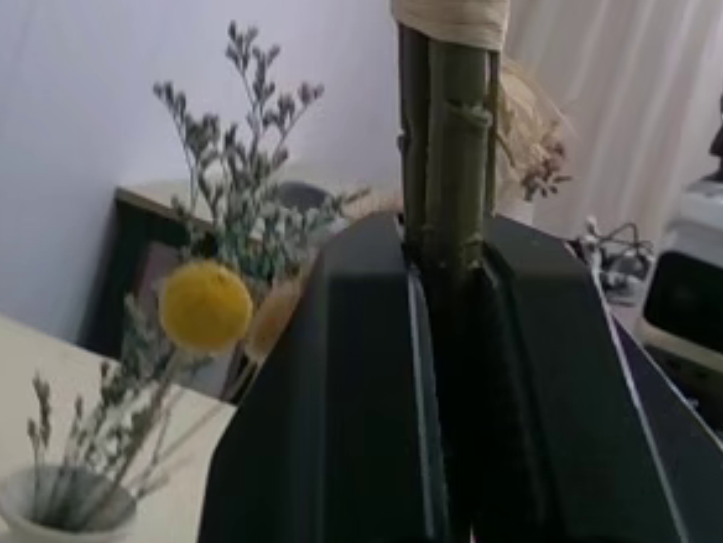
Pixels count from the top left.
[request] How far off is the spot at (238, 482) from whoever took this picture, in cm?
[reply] Roughly 7 cm.
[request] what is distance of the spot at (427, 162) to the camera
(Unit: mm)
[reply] Roughly 82 mm.
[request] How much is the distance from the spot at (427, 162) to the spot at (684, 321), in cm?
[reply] Roughly 25 cm.
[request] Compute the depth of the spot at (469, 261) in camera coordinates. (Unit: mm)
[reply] Roughly 81 mm.
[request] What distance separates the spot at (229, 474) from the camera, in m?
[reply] Roughly 0.07 m.
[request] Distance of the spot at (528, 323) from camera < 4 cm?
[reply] No.
